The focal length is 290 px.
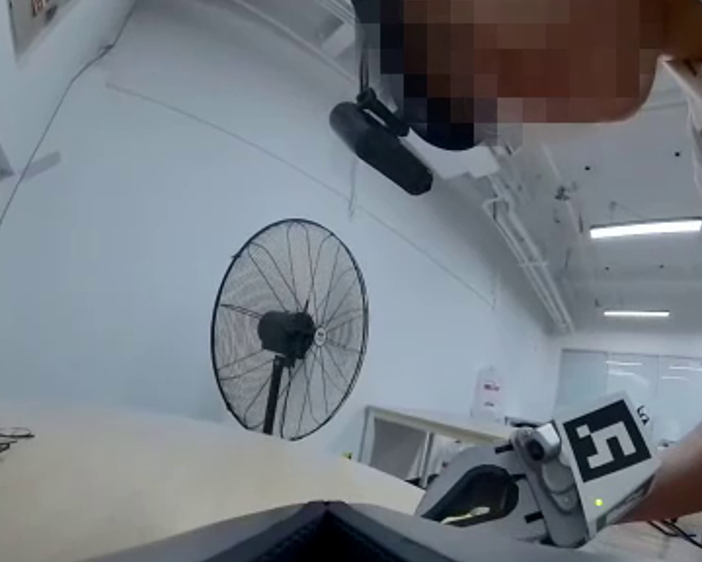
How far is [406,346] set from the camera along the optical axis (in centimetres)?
247.3

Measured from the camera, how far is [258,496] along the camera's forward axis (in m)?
0.304

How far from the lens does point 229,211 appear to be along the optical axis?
63.16 inches

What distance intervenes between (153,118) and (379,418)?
2.439 m

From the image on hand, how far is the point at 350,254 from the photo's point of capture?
1201 millimetres

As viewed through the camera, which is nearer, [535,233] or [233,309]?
[233,309]

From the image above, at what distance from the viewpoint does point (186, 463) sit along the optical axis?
35.6 centimetres

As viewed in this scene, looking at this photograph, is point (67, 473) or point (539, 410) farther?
point (539, 410)

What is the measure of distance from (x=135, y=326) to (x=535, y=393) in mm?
6473

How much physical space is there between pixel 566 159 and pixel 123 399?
15.019 ft

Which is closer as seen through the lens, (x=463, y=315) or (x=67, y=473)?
(x=67, y=473)

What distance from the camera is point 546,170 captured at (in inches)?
129.75

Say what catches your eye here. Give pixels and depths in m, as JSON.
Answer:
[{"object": "standing fan", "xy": [287, 328], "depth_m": 1.018}]

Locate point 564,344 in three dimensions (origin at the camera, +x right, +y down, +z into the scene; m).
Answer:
(4.819, 1.187, 5.827)

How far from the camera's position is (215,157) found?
1.588 meters

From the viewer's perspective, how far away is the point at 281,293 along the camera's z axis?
1.027m

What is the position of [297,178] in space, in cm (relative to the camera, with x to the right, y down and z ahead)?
(-34.2, -68.5, 195.1)

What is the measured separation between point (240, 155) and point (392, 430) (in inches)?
89.88
